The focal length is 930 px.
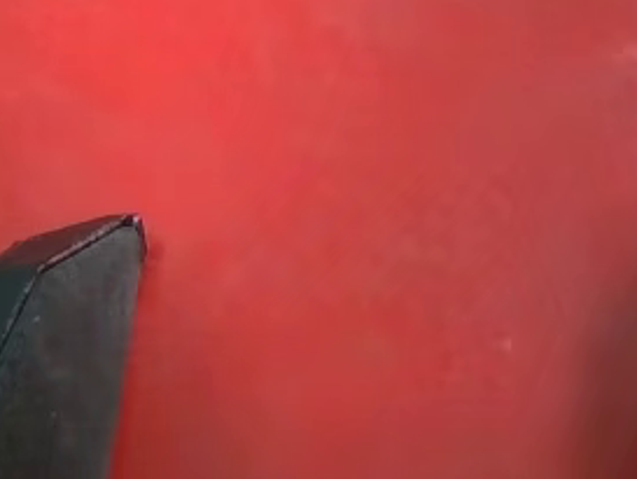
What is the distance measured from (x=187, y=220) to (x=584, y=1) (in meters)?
0.058

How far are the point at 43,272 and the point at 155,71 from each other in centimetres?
4.2

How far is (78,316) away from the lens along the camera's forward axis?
87mm

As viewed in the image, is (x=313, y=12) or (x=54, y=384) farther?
(x=313, y=12)

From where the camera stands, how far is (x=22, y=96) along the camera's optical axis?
0.369ft

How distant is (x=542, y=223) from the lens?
0.108 m

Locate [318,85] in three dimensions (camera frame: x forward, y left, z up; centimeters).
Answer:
(11.4, 0.0, 1.9)

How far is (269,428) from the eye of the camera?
0.101 meters

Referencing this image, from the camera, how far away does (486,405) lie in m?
0.102

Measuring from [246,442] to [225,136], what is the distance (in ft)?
0.117

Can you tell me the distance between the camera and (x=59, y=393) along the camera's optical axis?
81 millimetres

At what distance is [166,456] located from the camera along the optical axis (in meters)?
0.099

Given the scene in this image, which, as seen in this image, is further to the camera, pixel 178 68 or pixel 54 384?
pixel 178 68

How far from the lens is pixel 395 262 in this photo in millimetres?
107

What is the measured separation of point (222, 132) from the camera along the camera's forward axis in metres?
0.112

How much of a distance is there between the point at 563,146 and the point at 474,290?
0.022 meters

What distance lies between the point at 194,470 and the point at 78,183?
3.5cm

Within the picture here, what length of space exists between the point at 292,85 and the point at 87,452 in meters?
0.050

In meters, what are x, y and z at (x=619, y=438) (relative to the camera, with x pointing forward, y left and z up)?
(0.101, -0.032, -0.021)

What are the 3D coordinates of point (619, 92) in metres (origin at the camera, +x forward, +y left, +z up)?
(0.113, -0.038, 0.018)

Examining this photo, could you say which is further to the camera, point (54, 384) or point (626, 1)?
point (626, 1)
